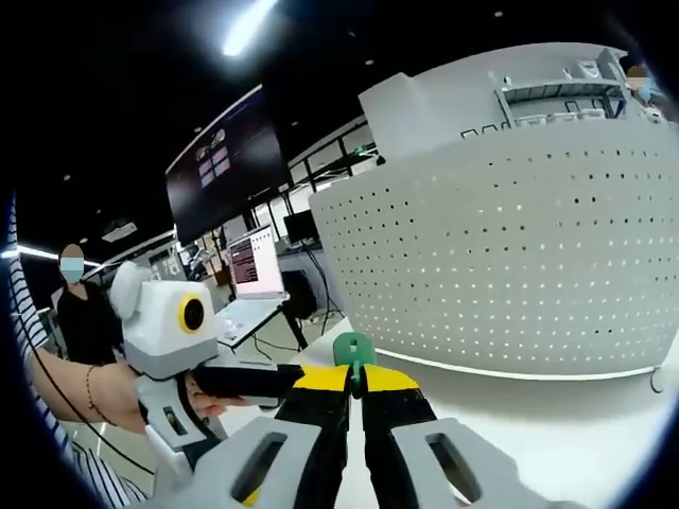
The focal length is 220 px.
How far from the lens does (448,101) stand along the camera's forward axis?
193.2 centimetres

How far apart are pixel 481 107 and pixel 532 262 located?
257.8cm

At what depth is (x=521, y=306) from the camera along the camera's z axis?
0.237 meters

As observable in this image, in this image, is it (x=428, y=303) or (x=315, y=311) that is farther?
(x=315, y=311)

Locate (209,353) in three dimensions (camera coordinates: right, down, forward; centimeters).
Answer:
(-11.3, 7.4, 13.9)

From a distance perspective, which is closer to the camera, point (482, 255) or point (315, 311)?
point (482, 255)

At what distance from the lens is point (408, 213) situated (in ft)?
1.015

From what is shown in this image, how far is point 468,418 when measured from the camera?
0.242m

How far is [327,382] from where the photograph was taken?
0.082 meters

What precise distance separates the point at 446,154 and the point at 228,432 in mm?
620

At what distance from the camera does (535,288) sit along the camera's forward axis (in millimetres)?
217

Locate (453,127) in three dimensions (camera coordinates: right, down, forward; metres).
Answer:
(1.139, -1.502, 2.039)

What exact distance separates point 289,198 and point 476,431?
547.4 centimetres

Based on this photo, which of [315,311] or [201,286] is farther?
[315,311]

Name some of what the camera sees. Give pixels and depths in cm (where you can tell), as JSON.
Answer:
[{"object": "green-ended hook", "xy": [353, 351], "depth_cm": 12.2}, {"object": "table", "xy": [552, 435]}]

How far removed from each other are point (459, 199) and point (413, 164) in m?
0.078

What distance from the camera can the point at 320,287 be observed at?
8.705ft

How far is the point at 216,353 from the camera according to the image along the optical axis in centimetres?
15.1
